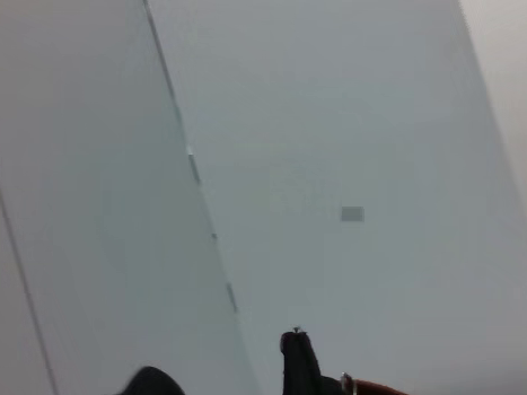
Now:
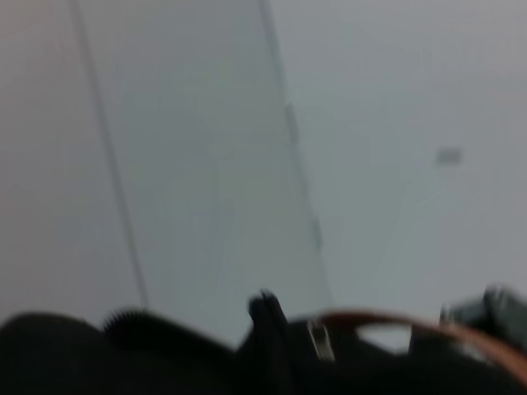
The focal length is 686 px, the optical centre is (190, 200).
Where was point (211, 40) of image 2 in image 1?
[111, 114]
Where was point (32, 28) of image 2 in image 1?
out of view
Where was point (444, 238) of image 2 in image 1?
[353, 296]
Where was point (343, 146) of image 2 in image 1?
[250, 210]
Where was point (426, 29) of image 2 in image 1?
[319, 95]
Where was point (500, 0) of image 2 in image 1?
[385, 66]
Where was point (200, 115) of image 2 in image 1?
[105, 192]
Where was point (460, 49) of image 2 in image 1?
[353, 113]
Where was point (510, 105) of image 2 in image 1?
[403, 164]
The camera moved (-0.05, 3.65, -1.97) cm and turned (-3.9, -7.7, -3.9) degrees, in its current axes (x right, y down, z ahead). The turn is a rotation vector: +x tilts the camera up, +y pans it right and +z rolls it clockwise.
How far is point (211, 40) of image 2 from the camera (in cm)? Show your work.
Same point in image 1: (111, 114)
Lens distortion: small
Without the rotation = (111, 114) rotated by (3.9, 7.7, 3.9) degrees = (211, 65)
Shift in y = 65 - 40 = 25 px
Pixels from centre = 65 - 200 = -135 px
Depth = (focal length * move down - pixels from centre * move ahead) / shift = (686 * 3.65 - (-135) * (-1.97)) / 25 = (2503.9 - 265.95) / 25 = 2237.95 / 25 = 89.5 cm
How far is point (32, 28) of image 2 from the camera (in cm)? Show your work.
Same point in image 1: out of view, so can't triangulate
Depth by eye ≈ 65.3 cm
